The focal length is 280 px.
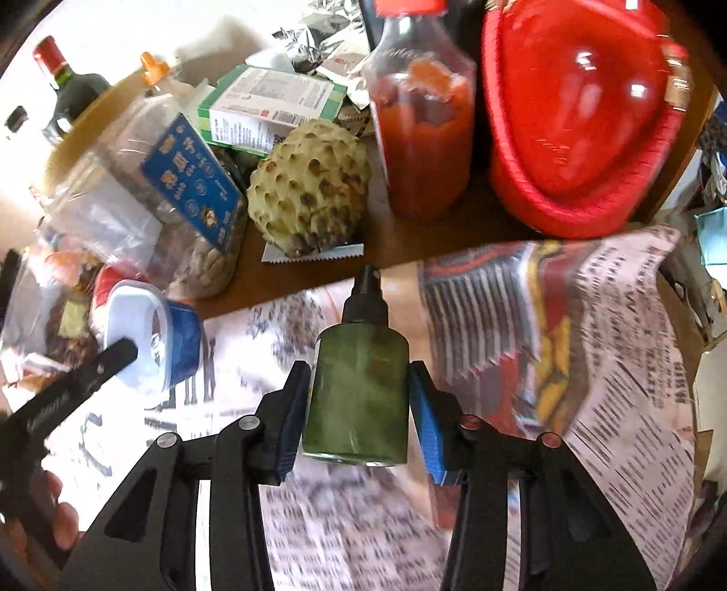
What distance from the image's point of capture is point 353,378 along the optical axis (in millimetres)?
95

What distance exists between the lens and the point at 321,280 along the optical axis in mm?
180

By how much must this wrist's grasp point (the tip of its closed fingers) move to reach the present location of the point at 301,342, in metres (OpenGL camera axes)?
(-0.032, 0.013, -0.027)

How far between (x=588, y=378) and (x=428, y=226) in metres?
0.14

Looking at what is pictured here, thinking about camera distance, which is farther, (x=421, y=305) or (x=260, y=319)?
(x=260, y=319)

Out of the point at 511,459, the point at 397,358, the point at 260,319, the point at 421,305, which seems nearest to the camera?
the point at 511,459

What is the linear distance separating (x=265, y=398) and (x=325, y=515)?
84 mm

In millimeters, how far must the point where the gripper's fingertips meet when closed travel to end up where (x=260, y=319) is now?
77

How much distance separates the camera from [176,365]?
0.472ft

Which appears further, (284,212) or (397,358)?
(284,212)

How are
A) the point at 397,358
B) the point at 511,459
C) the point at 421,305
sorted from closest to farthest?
the point at 511,459 → the point at 397,358 → the point at 421,305

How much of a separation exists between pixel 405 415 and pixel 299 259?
0.417 ft

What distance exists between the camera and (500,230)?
0.17 m

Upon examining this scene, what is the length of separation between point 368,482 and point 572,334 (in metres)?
0.14

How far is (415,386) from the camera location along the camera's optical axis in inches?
3.84

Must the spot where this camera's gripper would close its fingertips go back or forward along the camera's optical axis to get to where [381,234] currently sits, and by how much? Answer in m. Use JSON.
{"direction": "forward", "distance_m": 0.055}

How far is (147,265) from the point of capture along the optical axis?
16.4cm

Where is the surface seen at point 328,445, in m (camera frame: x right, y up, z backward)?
(-0.009, -0.047, -0.083)

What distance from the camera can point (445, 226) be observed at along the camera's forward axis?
6.95 inches

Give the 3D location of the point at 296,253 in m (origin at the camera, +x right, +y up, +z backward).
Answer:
(-0.036, 0.029, -0.167)

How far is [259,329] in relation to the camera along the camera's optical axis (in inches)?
6.51

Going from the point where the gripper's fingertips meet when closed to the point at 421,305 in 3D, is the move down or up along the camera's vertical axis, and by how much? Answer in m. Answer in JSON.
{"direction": "up", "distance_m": 0.035}

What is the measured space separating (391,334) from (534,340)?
0.09 meters

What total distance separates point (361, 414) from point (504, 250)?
0.12 meters

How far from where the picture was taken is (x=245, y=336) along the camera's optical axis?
165 millimetres

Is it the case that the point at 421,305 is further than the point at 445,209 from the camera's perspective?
No

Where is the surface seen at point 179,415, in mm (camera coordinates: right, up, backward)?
(-122, -79, -154)
